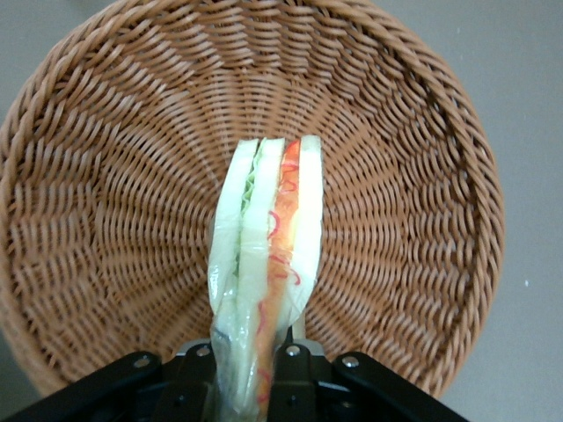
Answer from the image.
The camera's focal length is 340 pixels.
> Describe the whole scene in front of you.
A round brown wicker basket sits on a plain grey surface and fills most of the view. A sandwich in clear wrapping, with white bread and layers of green and orange-red filling, is seen over the basket. The black gripper's fingers are at the bottom edge, on either side of the sandwich.
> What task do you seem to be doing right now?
I seem to be picking up an item from a basket or placing it there.
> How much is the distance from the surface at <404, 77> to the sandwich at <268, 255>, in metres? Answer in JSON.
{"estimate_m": 0.135}
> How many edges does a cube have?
Twelve edges
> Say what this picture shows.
It shows a wrapped sandwich at a black gripper, over a round woven basket.
